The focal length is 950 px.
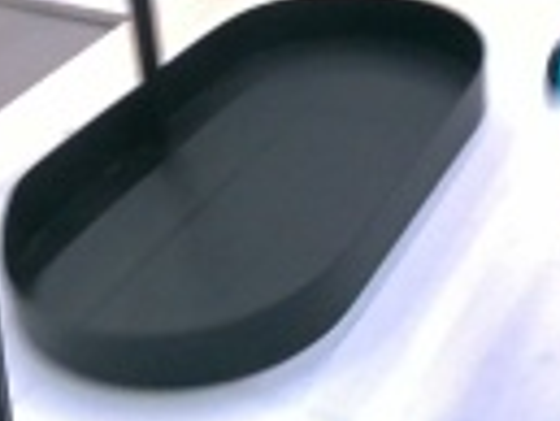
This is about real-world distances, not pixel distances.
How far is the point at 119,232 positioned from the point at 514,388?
7.62 inches

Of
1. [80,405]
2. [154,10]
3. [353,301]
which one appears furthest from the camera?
[154,10]

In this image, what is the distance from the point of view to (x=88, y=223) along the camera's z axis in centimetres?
43.8

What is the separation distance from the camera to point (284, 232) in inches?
16.57

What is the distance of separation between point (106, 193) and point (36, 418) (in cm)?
13.8

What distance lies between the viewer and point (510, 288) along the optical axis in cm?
37.4

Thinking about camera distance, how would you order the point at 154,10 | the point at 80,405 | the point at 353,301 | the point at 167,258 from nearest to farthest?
the point at 80,405 < the point at 353,301 < the point at 167,258 < the point at 154,10

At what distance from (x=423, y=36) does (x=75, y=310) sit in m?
0.258

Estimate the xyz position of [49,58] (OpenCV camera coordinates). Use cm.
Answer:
(-48.6, -32.2, 208.5)

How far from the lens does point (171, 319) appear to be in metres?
0.381

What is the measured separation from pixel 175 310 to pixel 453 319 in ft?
0.366

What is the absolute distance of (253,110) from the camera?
1.677ft

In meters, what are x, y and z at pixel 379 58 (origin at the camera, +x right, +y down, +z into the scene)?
(0.058, -0.087, 0.543)

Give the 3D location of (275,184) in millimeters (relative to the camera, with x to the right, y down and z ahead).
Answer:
(-1, -12, 451)

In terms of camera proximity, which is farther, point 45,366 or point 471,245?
point 471,245

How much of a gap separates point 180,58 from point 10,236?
14.8 centimetres

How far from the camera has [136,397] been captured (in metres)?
0.349

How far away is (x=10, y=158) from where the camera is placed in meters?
0.534

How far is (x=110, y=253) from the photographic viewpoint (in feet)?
1.376

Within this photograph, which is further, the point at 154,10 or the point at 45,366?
the point at 154,10

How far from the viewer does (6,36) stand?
219.1 cm

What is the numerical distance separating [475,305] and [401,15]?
228mm
